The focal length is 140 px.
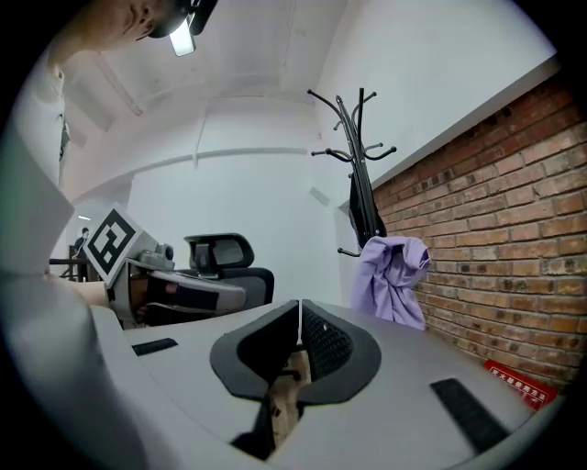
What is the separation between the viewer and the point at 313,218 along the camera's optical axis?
1270 mm

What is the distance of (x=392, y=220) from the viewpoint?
2.506ft

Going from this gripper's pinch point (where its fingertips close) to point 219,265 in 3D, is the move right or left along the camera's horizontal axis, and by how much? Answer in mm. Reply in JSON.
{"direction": "left", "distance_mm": 314}

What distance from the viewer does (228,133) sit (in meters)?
1.187

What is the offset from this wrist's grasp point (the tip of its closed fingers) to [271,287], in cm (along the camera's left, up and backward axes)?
(10.6, -17.3, -45.9)

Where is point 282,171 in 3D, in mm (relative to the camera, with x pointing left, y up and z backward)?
(151, 631, -1280)

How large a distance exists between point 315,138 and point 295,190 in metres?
0.674

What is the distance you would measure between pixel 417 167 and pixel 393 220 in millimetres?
339

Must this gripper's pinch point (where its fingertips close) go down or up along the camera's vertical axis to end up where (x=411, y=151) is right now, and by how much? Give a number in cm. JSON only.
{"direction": "up", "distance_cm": 40.9}

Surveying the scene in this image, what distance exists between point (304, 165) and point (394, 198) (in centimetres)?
93.4

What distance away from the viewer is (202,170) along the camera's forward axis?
115.1cm

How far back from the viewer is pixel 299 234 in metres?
1.231

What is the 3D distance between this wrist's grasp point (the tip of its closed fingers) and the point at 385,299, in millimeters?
307

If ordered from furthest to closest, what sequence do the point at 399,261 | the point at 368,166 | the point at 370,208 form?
the point at 368,166 → the point at 370,208 → the point at 399,261

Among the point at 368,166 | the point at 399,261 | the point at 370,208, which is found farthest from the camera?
the point at 368,166

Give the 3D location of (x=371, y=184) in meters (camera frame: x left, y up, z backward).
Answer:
(-0.443, 0.309, -0.746)

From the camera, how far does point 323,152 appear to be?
1.756 feet

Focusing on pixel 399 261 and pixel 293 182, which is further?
pixel 293 182

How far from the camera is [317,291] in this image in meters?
1.170

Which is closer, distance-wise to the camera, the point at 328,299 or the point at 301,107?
the point at 328,299

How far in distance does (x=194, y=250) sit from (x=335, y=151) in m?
0.740

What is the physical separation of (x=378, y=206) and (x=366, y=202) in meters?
0.581

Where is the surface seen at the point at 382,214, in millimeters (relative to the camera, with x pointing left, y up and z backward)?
(-568, 141, -838)

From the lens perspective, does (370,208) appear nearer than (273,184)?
Yes

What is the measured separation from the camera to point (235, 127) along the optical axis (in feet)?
3.942

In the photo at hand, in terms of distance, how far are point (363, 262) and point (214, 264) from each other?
1.685ft

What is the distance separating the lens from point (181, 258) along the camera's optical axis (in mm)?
1024
